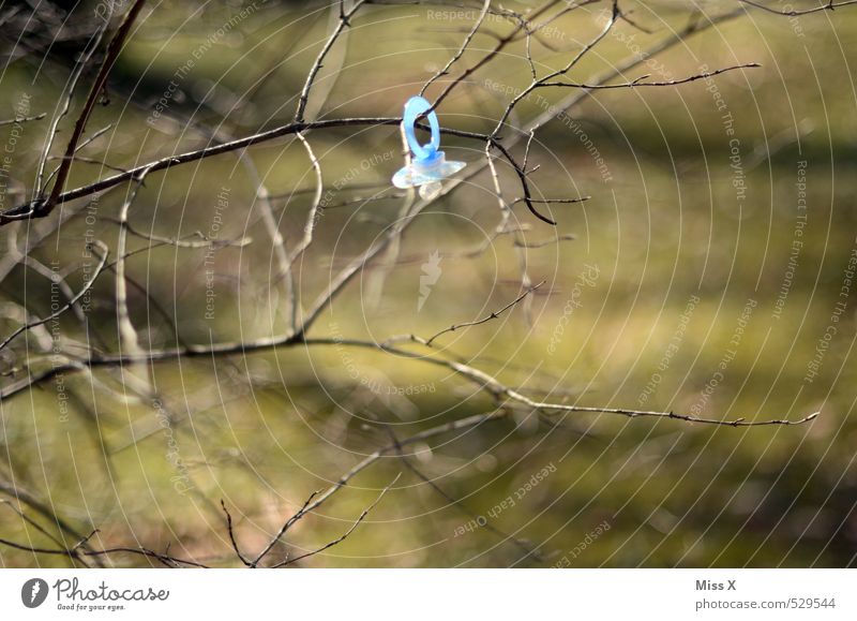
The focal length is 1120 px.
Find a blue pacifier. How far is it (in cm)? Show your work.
Position in the image: (424, 154)
Opposite edges: (417, 97), (430, 200)
Size in pixels = sqrt((430 - 417)**2 + (200 - 97)**2) = 104 px
Actual size ~ 5.5 cm
Depth = focal length * actual size / size in pixels = 1120 * 5.5 / 104 = 59.2 cm
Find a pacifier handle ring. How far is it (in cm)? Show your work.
Position in the image: (410, 123)
Opposite edges: (414, 97), (427, 159)
Size in pixels = sqrt((427 - 414)**2 + (159 - 97)**2) = 63 px
Actual size ~ 3.4 cm
Depth = focal length * actual size / size in pixels = 1120 * 3.4 / 63 = 60.4 cm
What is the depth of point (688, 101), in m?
0.794
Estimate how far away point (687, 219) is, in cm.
77.6
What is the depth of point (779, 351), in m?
0.749
